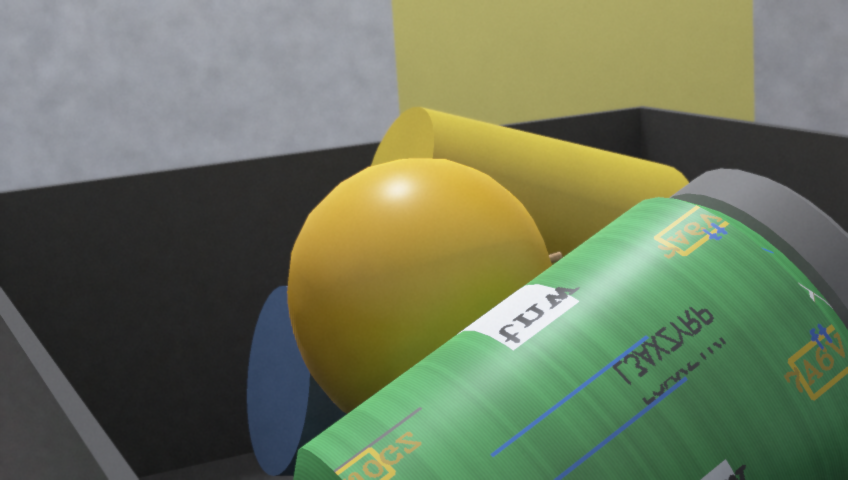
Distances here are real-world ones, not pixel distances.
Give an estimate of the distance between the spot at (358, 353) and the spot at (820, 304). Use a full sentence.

The vector from the spot at (358, 353) to the spot at (820, 304) has a length of 0.123 meters.

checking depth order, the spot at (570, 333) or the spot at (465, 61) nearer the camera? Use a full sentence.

Comparing the spot at (570, 333) and the spot at (465, 61), the smaller distance from the camera belongs to the spot at (570, 333).

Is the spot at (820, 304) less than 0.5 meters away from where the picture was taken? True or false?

true

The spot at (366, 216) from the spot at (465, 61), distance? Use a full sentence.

In the real scene, the spot at (366, 216) and the spot at (465, 61) are separated by 1.139 meters, point to point.

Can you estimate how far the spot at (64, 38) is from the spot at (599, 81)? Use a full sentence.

The estimated distance from the spot at (64, 38) to the spot at (599, 81) is 1.777 meters.

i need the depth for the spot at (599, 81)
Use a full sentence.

The spot at (599, 81) lies at roughly 1.471 meters from the camera.

